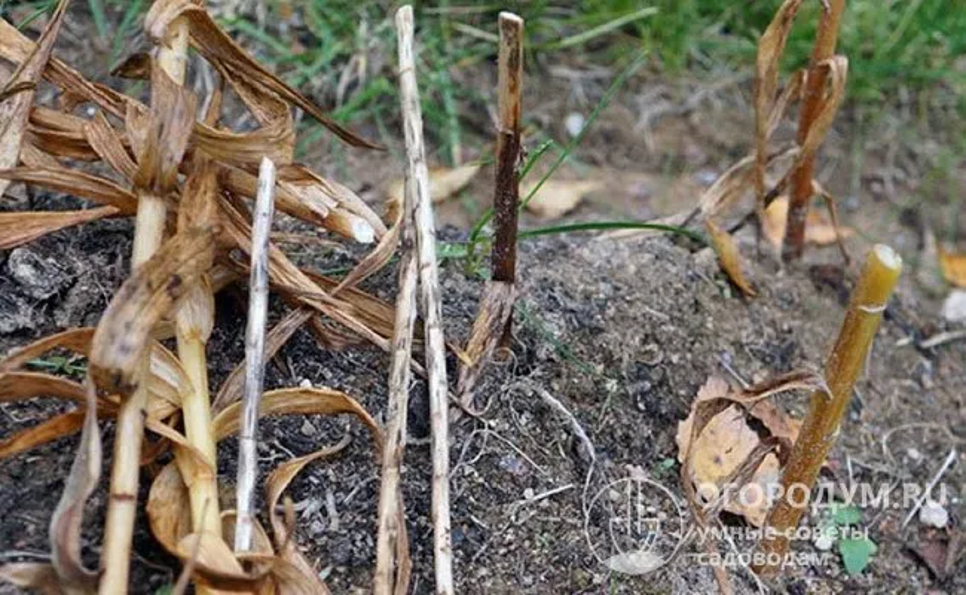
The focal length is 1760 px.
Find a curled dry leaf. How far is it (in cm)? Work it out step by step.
Position in the image: (76, 503)
Opposite edges: (66, 589), (92, 383)
Span in pixels = sqrt((92 - 66)^2 + (589 - 383)^2) = 208 px
Physical span: about 6.1 cm
Distance from the camera = focal length * physical span / span in pixels = 1760 * 6.1 / 208 = 51.6 cm
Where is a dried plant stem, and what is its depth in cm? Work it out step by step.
Position in the image: (503, 214)
Opposite edges: (470, 405), (517, 18)
Span in pixels = sqrt((517 - 470)^2 + (405 - 18)^2) = 390 px
Physical span: about 14.1 cm
Distance from the camera = focal length * physical span / span in pixels = 1760 * 14.1 / 390 = 63.6 cm
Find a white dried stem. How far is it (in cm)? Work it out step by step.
Position in the image: (253, 354)
Opposite edges: (241, 551), (265, 158)
Span in pixels = sqrt((265 - 241)^2 + (551 - 158)^2) = 394 px
Physical span: about 13.0 cm
Distance from the camera = focal length * physical span / span in pixels = 1760 * 13.0 / 394 = 58.1 cm
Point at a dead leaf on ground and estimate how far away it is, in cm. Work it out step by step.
Position in the image: (737, 442)
Opposite edges: (703, 506), (791, 372)
Span in pixels = sqrt((791 - 703)^2 + (506 - 372)^2) = 160 px
Physical span: about 6.3 cm
Distance from the camera = focal length * physical span / span in pixels = 1760 * 6.3 / 160 = 69.3 cm
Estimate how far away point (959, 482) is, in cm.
75.4
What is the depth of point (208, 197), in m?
0.601
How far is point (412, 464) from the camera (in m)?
0.623
